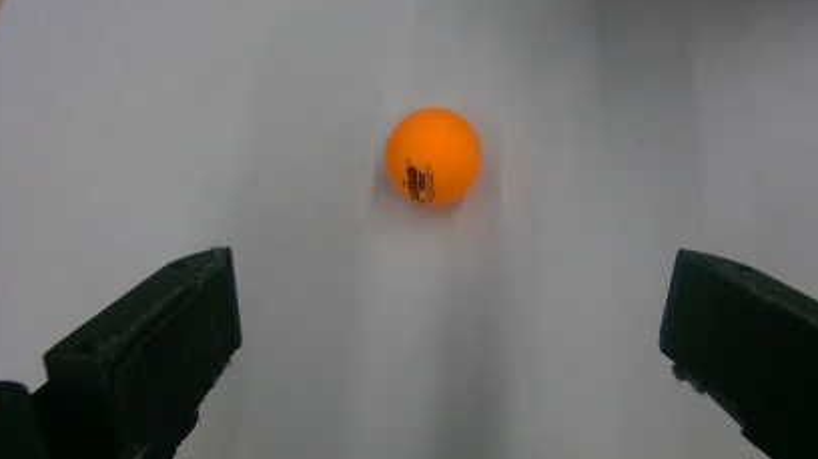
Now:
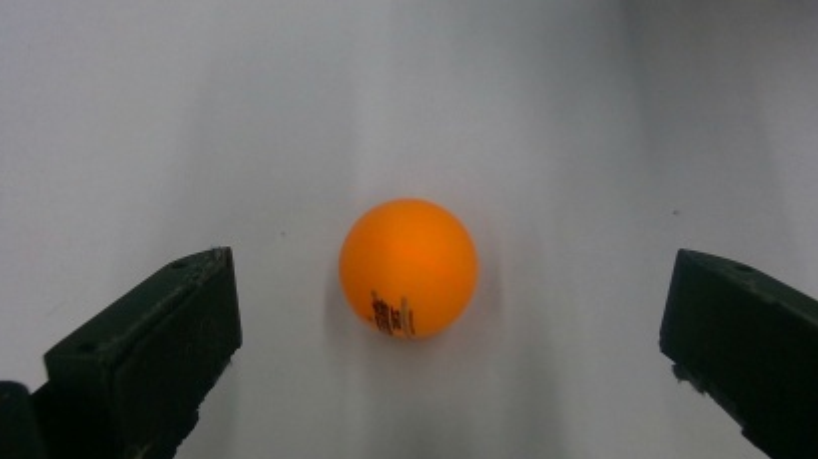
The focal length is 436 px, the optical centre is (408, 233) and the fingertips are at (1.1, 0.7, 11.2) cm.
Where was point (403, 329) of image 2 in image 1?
[426, 190]
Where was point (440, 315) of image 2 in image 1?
[454, 185]
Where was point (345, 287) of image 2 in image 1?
[388, 163]
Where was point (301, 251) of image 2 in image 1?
[356, 154]
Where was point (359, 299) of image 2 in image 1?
[397, 169]
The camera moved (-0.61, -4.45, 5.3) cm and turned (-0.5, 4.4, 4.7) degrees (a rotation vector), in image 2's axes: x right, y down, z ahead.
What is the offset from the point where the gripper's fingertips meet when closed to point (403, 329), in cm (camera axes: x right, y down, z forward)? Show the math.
Match in image 1: (426, 190)
Lens distortion: small
Without the rotation = (426, 190) rotated by (0.5, -4.4, -4.7) degrees = (389, 186)
Disparity in y = 186 − 329 = -143 px
Pixels from centre = 186 − 233 = -47 px
Depth = (focal length × move down − pixels from centre × move ahead) ÷ disparity = (436 × (-4.45) − (-47) × 5.3) ÷ (-143) = (-1940.2 − (-249.1)) ÷ (-143) = -1691.1 ÷ (-143) = 11.8 cm
Right of the camera = (x − centre x) × depth ÷ focal length = (403 − 408) × 11.8 ÷ 436 = -0.1 cm
Down from the camera = (y − centre y) × depth ÷ focal length = (329 − 233) × 11.8 ÷ 436 = 2.6 cm
Offset = (right, down, depth) − fingertips = (-0.1, 2.6, 11.8) − (1.1, 0.7, 11.2) = (-1.2, 1.9, 0.6) cm
Between the fingers? no
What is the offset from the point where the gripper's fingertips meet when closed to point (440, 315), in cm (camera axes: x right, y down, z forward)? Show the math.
Match in image 1: (454, 185)
Lens distortion: small
Without the rotation = (454, 185) rotated by (0.5, -4.4, -4.7) degrees = (416, 179)
Disparity in y = 179 − 315 = -136 px
Pixels from centre = 179 − 233 = -54 px
Depth = (focal length × move down − pixels from centre × move ahead) ÷ disparity = (436 × (-4.45) − (-54) × 5.3) ÷ (-136) = (-1940.2 − (-286.2)) ÷ (-136) = -1654 ÷ (-136) = 12.2 cm
Right of the camera = (x − centre x) × depth ÷ focal length = (440 − 408) × 12.2 ÷ 436 = 0.9 cm
Down from the camera = (y − centre y) × depth ÷ focal length = (315 − 233) × 12.2 ÷ 436 = 2.3 cm
Offset = (right, down, depth) − fingertips = (0.9, 2.3, 12.2) − (1.1, 0.7, 11.2) = (-0.2, 1.6, 1.0) cm
Between the fingers? no
